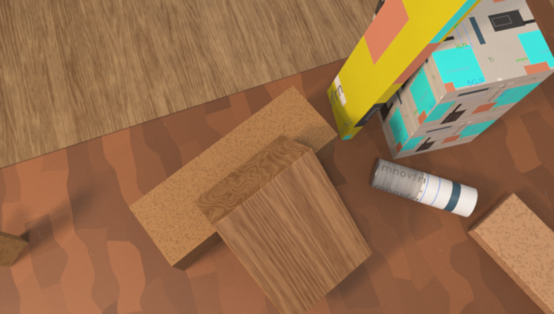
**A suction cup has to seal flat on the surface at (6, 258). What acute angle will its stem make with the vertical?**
About 90°.

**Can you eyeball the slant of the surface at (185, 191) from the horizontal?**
About 0°.

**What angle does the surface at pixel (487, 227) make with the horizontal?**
About 0°.

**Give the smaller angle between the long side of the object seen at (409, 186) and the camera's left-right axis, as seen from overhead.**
About 19°.

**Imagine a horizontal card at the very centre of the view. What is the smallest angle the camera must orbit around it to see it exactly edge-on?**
About 72°.

